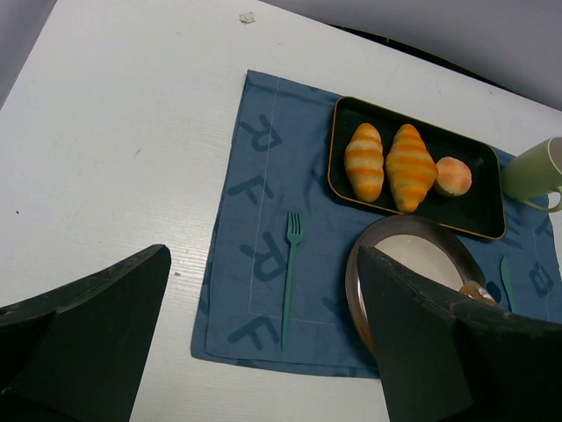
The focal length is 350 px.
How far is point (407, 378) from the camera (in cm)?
9.4
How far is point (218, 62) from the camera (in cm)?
52.9
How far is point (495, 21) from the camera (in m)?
0.612
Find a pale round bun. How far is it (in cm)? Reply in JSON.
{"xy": [453, 182], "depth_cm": 53.0}
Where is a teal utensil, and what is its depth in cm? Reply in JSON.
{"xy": [504, 265], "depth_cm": 54.4}
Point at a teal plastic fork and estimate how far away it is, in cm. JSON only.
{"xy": [295, 224], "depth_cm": 46.6}
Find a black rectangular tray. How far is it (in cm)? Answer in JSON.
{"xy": [475, 213], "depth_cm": 56.4}
